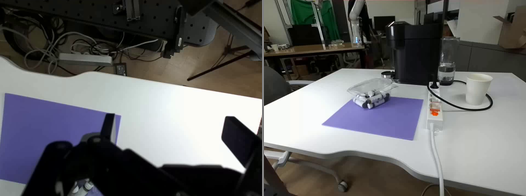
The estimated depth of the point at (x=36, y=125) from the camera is 22 in.
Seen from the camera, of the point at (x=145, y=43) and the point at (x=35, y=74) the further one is the point at (x=145, y=43).
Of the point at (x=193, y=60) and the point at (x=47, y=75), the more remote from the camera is the point at (x=193, y=60).
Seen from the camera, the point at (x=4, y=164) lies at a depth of 23 in.
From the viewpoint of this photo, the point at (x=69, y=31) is 52 in away.
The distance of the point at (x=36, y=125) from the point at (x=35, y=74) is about 6 in.
